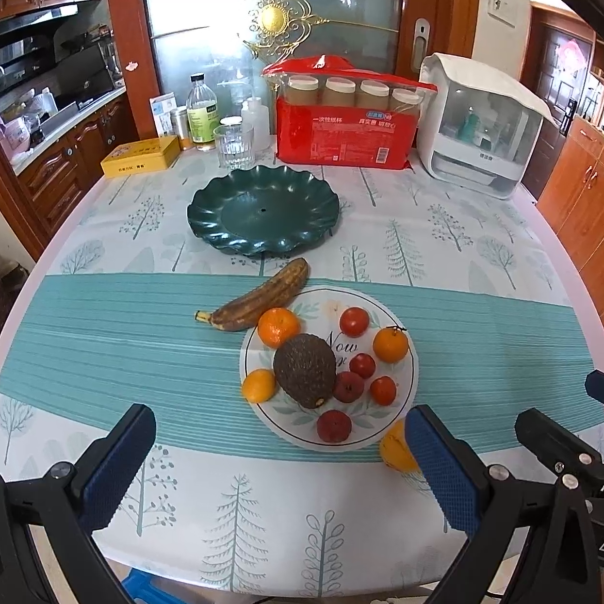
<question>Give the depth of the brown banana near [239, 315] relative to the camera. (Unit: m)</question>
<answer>0.329</answer>
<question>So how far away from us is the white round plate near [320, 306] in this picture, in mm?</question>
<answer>367</answer>
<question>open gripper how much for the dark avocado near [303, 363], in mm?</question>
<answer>66</answer>
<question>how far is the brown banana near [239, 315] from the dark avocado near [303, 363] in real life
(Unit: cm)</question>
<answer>10.0</answer>
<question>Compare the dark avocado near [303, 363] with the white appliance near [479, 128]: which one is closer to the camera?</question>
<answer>dark avocado</answer>
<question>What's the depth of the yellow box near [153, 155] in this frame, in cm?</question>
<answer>54.9</answer>
